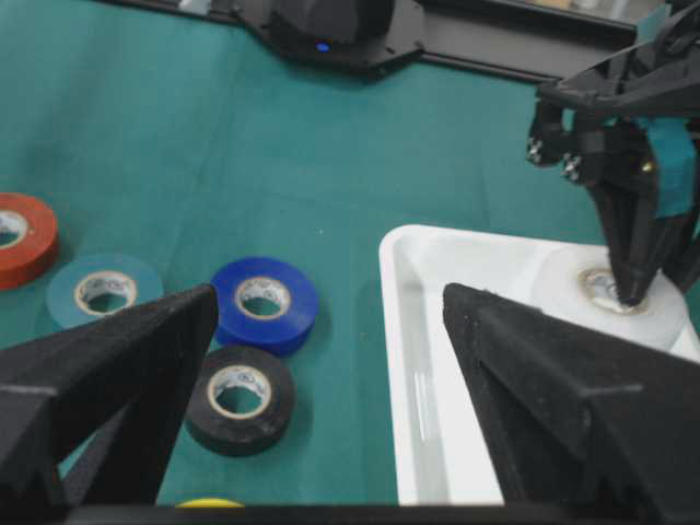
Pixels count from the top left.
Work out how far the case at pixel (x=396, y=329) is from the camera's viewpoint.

About 0.438 m.

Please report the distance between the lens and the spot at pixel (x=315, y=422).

About 0.426 m.

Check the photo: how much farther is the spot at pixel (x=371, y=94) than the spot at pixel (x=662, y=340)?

About 0.272 m.

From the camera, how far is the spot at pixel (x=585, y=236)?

About 0.592 m.

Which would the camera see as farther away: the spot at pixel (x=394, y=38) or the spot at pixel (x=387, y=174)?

The spot at pixel (x=394, y=38).

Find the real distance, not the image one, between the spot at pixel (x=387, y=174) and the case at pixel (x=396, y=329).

About 0.198 m.

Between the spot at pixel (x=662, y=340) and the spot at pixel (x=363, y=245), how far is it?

About 0.221 m.

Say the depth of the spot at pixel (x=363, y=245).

About 0.535 m.

